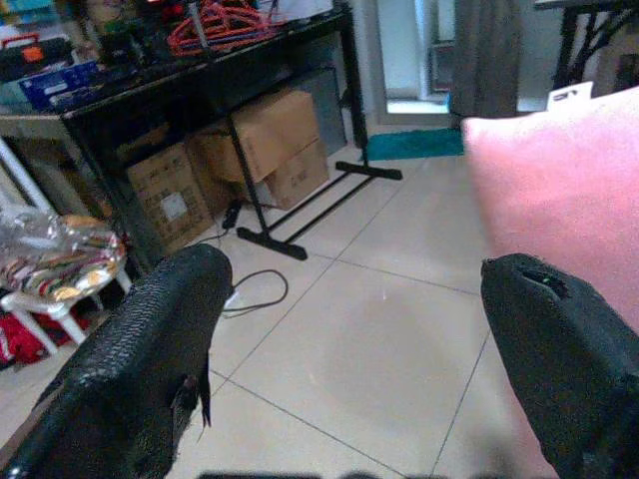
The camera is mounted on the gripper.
> Less than 2 meters from the camera: is that where the point at column 67, row 296 is? Return a boolean.
true
> The point at column 574, row 190 and the point at column 136, row 28: which is further from the camera?
point at column 136, row 28
> Tell me: the point at column 572, row 449 or the point at column 27, row 35, which is nearer the camera?
point at column 572, row 449
